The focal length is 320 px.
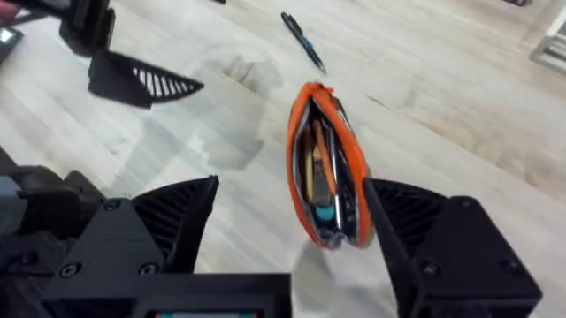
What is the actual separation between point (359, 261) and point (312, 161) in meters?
0.146

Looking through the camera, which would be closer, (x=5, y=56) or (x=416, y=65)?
(x=416, y=65)

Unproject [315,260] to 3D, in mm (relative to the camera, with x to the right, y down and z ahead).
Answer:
(39, 144, 440)

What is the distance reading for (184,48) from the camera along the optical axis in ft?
1.971

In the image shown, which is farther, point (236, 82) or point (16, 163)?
point (16, 163)

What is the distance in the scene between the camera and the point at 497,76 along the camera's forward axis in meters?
0.462

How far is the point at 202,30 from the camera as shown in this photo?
605 millimetres

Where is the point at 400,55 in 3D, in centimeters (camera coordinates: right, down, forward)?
(17.7, -15.5, 50.5)

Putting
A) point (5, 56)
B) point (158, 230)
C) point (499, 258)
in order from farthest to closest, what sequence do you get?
point (5, 56) → point (158, 230) → point (499, 258)

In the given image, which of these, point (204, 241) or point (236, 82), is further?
point (236, 82)

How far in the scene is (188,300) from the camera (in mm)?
95

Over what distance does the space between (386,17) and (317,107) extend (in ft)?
0.761

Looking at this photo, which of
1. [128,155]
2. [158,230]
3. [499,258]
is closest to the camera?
[499,258]

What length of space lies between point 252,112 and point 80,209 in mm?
287

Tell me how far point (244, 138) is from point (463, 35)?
372 millimetres

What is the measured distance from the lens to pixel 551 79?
0.444 meters

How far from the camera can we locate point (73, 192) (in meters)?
0.448

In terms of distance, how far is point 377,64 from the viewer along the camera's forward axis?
508 mm

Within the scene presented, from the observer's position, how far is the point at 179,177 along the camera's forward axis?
0.521 metres

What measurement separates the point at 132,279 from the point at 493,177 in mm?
451

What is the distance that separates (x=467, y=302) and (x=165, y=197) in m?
0.129

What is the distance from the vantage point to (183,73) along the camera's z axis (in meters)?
0.583

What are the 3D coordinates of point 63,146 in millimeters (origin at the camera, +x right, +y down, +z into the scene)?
(-410, -15, 592)
